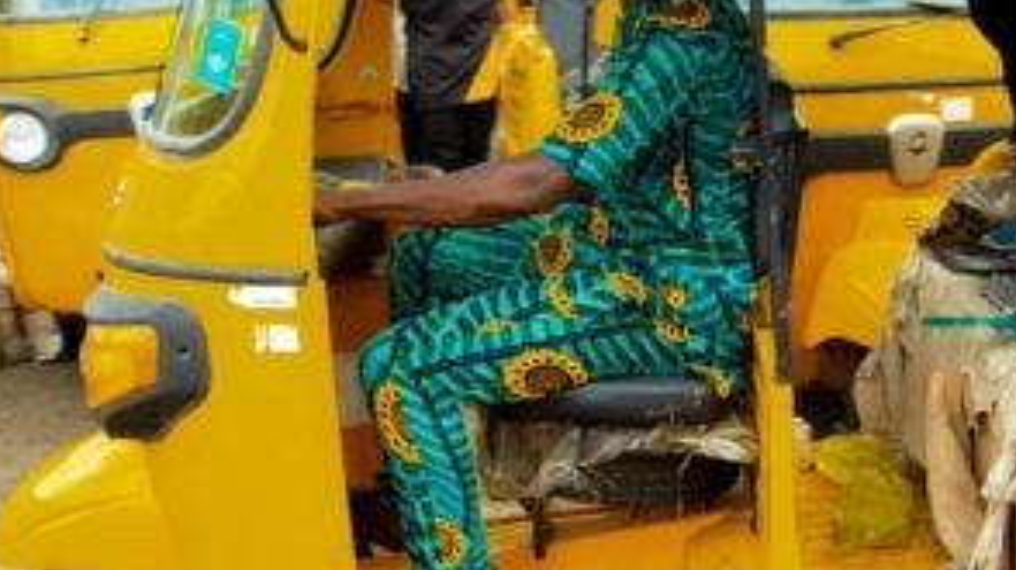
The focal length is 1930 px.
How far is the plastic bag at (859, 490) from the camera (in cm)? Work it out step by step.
Opposite edges: (864, 434), (864, 548)
Real span ~ 25.8 cm
Span in pixels = 548 - 434 = 114 px
Depth = focal length * real span / span in pixels = 1930 * 25.8 / 114 = 436.8 cm
